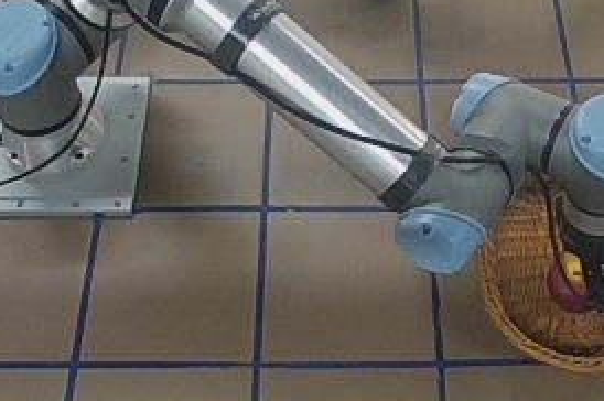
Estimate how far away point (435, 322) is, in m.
1.094
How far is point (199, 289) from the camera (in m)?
1.120
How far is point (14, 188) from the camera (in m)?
1.183
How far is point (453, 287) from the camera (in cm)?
111.7
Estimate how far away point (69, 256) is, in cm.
114.8
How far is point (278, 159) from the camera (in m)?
1.222
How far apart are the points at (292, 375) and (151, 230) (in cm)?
30.5
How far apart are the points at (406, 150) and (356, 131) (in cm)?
4.9
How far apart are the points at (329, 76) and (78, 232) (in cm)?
58.5
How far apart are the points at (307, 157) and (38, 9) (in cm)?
42.0
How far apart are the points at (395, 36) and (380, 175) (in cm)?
67.9
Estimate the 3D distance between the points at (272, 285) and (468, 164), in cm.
44.4
